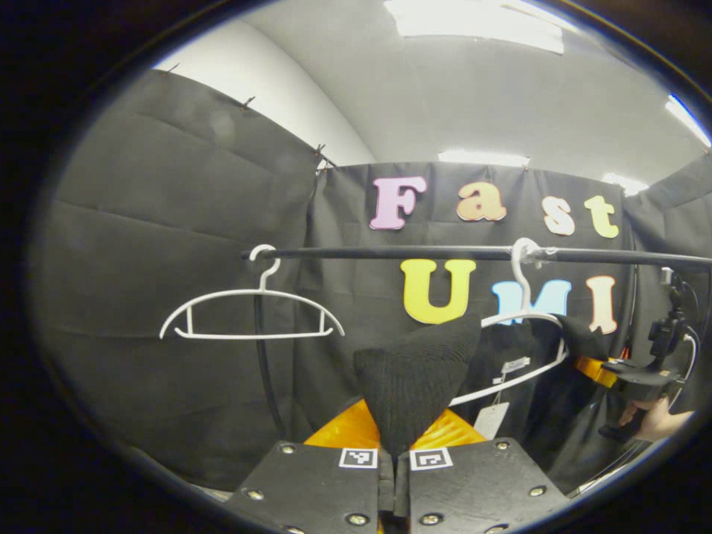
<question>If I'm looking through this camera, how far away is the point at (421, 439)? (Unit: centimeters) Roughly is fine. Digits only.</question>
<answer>7</answer>
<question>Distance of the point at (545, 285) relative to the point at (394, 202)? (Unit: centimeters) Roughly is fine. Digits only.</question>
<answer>109</answer>
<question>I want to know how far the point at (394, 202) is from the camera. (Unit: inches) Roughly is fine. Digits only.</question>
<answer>58</answer>
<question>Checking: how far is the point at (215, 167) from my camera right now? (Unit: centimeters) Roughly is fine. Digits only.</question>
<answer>97</answer>
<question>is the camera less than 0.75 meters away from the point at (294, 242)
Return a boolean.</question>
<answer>false</answer>
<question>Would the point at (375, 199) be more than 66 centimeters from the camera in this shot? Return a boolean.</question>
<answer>true</answer>
